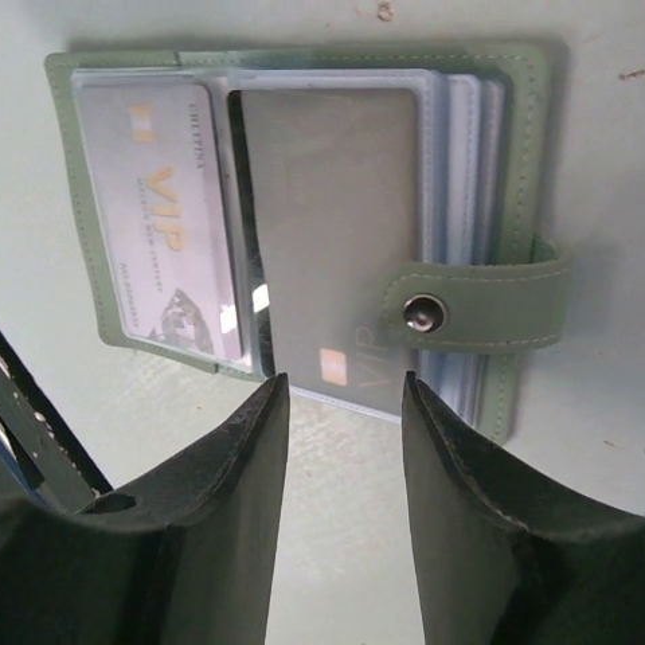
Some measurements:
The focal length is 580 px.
Q1. The pale VIP card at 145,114 is where the card holder at 485,274 has to end up. Which way does it move, left or right?
[a] right [b] left
A1. [b] left

Q2. When the pale VIP card is moved to the card holder at 485,274, is the motion up or down in the image?
[a] up [b] down
A2. [b] down

